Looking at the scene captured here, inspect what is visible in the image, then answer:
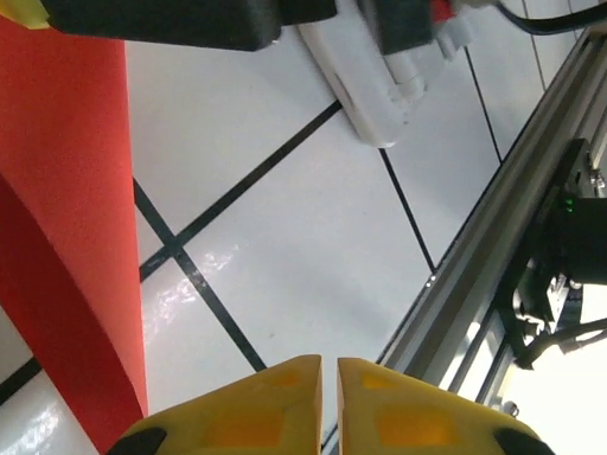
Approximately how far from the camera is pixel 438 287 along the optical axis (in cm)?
23.5

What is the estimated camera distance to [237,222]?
5.93 inches

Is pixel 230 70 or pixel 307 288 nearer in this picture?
pixel 230 70

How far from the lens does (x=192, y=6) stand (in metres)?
0.07

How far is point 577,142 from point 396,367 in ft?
0.95

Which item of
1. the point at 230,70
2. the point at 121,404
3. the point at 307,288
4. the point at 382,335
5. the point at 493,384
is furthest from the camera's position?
the point at 493,384

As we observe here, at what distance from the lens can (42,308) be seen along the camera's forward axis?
0.11 metres

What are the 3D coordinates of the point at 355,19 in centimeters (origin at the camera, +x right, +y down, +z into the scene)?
(1.9, -7.4, 16.4)

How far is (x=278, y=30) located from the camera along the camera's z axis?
0.08m

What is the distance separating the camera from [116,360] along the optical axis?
4.80 inches

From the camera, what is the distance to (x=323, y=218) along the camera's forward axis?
17.8 centimetres

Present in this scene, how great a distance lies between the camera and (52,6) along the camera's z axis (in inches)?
2.86

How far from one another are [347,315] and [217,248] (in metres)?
0.07

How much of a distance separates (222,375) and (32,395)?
5.3 cm

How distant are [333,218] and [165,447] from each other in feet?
0.42

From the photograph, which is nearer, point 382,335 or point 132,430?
point 132,430

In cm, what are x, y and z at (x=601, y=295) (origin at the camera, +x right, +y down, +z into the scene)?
(25.7, 5.9, 39.3)

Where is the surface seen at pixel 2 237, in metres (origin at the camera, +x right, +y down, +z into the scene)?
(-0.066, 0.002, 0.105)

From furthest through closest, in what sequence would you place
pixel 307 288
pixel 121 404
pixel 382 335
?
pixel 382 335
pixel 307 288
pixel 121 404

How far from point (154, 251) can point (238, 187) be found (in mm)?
34

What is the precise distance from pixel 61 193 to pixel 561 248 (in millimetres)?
313

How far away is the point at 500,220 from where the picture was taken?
28.7 centimetres
